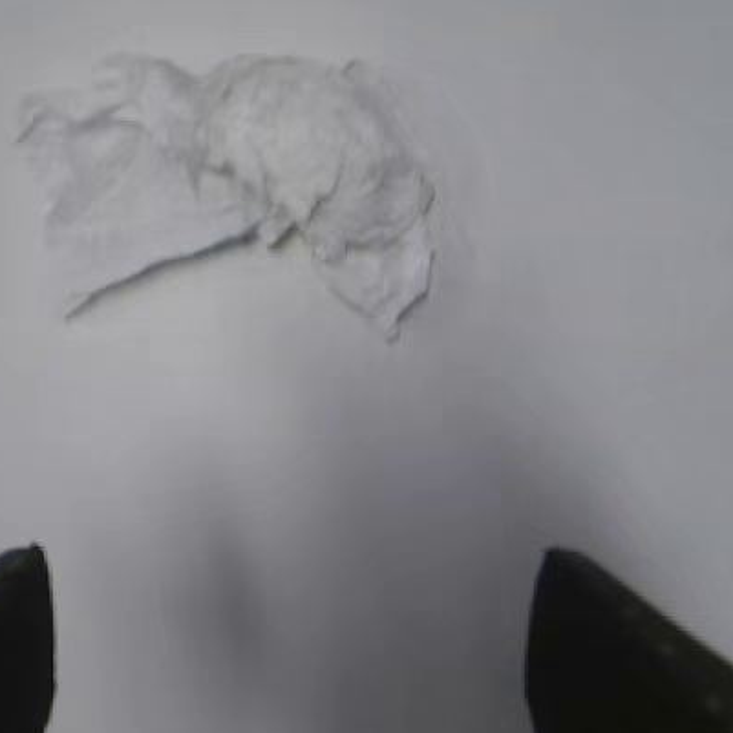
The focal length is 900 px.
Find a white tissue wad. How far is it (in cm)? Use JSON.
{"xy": [163, 163], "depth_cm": 23.4}
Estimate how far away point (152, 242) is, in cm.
23.3
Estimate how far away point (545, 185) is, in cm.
23.1
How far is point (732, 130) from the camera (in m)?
0.23
